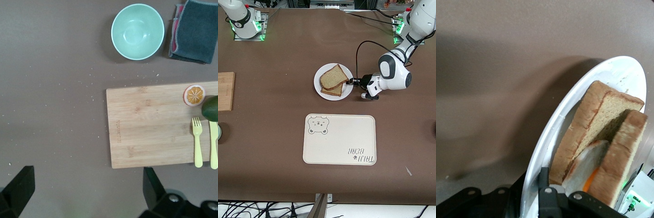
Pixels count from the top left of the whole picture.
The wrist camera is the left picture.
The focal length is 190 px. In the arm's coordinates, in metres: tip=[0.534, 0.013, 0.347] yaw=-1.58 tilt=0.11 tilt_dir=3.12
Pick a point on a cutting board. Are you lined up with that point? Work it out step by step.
Cutting board: pixel (163, 122)
Where the gripper would land: (97, 97)
Offset right in the image ≈ 0.180 m
Offset up in the image ≈ -0.070 m
Image right, in the arm's axes = (cos(yaw), sin(yaw)) = (cos(-1.58), sin(-1.58)) = (-0.009, -1.000)
Image up, in the arm's axes = (-sin(yaw), cos(yaw)) = (1.000, -0.009)
Move = offset right × image right + offset up × image up = 0.180 × (-0.009, -1.000) + (-0.070) × (1.000, -0.009) = (-0.072, -0.179) m
Target = tip + move = (0.534, 0.013) + (-0.072, -0.179) = (0.462, -0.166) m
Length of the move = √((-0.072)² + (-0.179)²) = 0.193 m
Lined up (within 0.02 m)? 0.193 ≥ 0.02, so no
